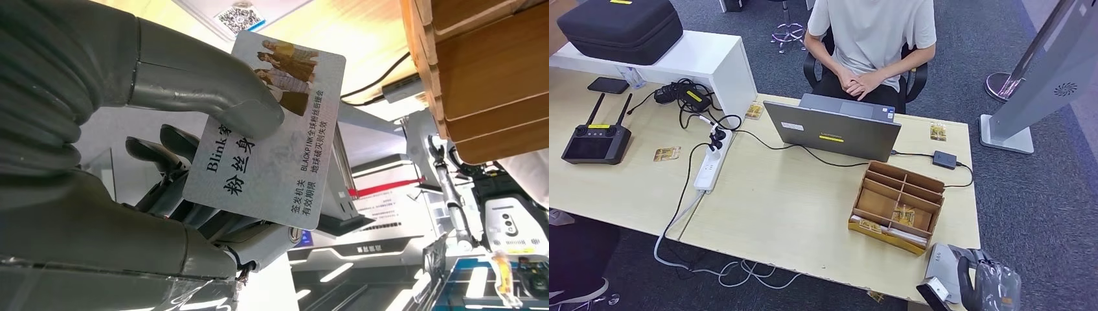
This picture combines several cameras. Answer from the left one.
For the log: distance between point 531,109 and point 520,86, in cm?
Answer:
About 3.1 cm.
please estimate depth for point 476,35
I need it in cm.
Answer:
Around 17.9 cm.
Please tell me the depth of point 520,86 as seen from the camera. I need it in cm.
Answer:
Its depth is about 16.1 cm.
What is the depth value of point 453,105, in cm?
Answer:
I'd estimate 18.1 cm.
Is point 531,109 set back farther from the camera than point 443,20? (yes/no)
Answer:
Yes.
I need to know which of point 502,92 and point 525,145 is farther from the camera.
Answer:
Point 525,145 lies farther out.
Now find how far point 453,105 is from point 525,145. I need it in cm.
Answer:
~7.2 cm
